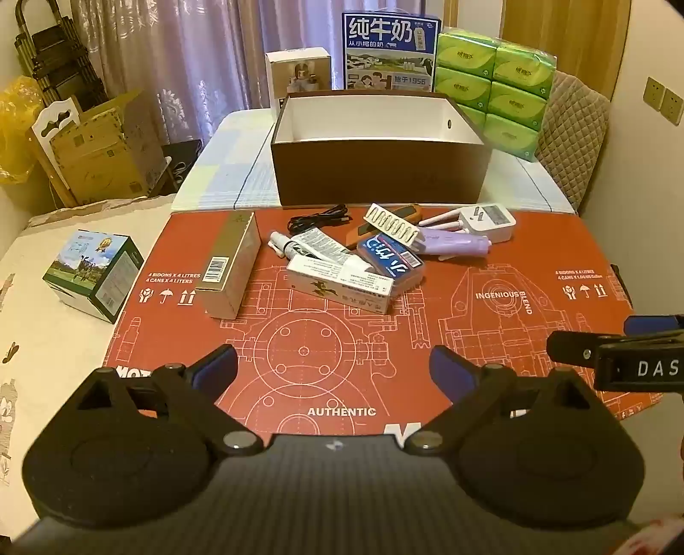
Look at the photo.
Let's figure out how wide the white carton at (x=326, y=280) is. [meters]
0.04 meters
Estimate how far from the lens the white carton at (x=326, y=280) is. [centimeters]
37 centimeters
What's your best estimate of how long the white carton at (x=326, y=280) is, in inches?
5 inches
